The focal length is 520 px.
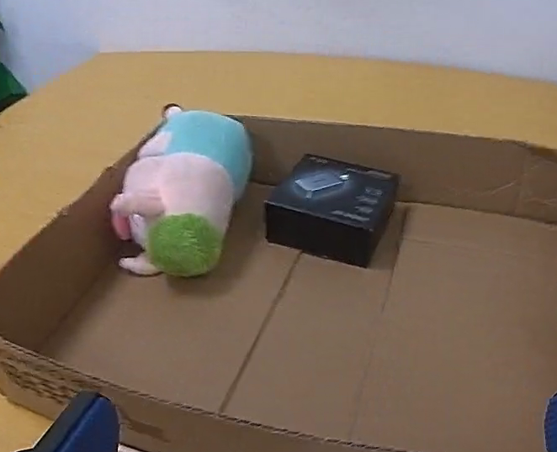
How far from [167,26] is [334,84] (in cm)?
44.8

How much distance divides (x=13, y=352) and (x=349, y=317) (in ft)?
0.825

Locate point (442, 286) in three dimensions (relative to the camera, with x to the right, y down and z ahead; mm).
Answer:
(138, 52, 426)

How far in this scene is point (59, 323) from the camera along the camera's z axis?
0.414 m

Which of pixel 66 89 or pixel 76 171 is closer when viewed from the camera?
pixel 76 171

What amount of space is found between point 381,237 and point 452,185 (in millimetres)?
97

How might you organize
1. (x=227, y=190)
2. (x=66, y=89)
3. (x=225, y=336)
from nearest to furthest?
(x=225, y=336) < (x=227, y=190) < (x=66, y=89)

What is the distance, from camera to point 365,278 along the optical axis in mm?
442

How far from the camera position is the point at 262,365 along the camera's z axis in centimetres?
37.1

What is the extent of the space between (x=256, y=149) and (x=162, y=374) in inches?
10.78

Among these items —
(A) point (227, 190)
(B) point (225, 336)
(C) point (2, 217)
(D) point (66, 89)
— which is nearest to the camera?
(B) point (225, 336)

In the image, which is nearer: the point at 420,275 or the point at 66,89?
the point at 420,275

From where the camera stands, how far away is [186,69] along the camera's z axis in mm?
948

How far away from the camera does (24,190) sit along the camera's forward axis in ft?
2.028

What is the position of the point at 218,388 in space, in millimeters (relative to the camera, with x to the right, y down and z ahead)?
(-44, 115, 356)

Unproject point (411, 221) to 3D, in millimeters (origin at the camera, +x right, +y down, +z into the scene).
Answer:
(130, -5, 502)

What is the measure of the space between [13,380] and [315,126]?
367mm

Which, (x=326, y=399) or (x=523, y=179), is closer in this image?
(x=326, y=399)

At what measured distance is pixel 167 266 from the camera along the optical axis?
0.422 meters

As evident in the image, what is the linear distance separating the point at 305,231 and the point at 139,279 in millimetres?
155

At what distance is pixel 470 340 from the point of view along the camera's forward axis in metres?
0.374

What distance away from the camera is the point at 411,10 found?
886 mm

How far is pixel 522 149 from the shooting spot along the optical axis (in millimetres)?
464
